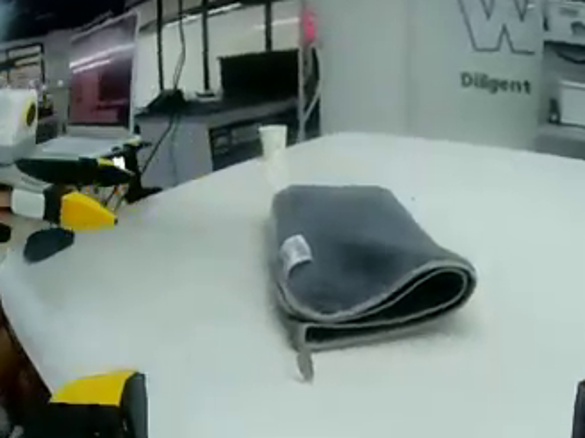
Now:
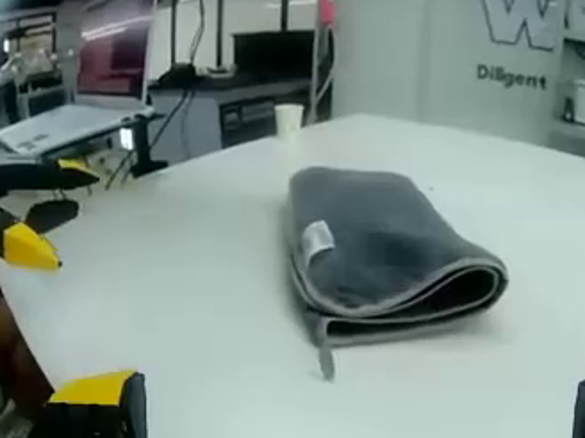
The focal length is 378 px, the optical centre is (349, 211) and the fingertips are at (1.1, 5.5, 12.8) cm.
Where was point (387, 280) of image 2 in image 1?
[361, 286]
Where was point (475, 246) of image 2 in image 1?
[444, 250]
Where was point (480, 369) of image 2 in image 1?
[454, 365]
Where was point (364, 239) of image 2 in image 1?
[339, 249]
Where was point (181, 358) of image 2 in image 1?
[175, 366]
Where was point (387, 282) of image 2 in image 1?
[361, 288]
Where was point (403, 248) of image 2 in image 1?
[376, 255]
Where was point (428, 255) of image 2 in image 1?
[400, 261]
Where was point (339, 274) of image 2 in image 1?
[316, 283]
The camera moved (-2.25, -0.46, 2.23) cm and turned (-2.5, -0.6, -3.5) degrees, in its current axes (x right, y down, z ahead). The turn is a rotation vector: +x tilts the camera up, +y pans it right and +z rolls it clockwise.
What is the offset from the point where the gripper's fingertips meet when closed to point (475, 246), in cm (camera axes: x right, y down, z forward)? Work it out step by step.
Match in image 1: (444, 250)
Lens distortion: too large to triangulate
Depth ≈ 33.5 cm
Right of the camera ≈ 11.6 cm
Down from the camera ≈ 3.3 cm
Offset = (right, down, depth) - fingertips = (11.6, 3.3, 33.5) - (1.1, 5.5, 12.8) = (10.5, -2.2, 20.7) cm
Between the fingers? no
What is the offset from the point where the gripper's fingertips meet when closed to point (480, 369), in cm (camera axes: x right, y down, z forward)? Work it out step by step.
Match in image 1: (454, 365)
Lens distortion: too large to triangulate
Depth ≈ 27.3 cm
Right of the camera ≈ 10.6 cm
Down from the camera ≈ 12.8 cm
Offset = (right, down, depth) - fingertips = (10.6, 12.8, 27.3) - (1.1, 5.5, 12.8) = (9.5, 7.3, 14.5) cm
Between the fingers? no
